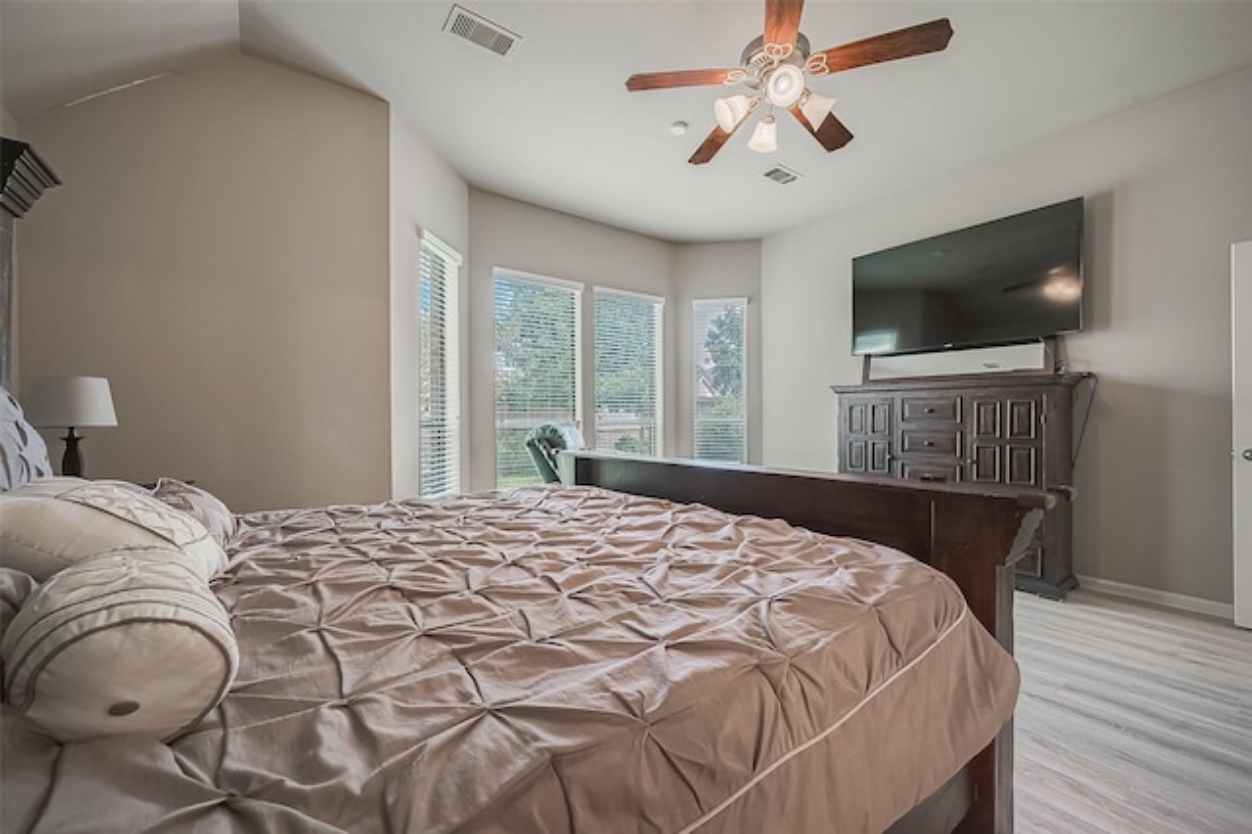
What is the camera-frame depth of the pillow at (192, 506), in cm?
155.6
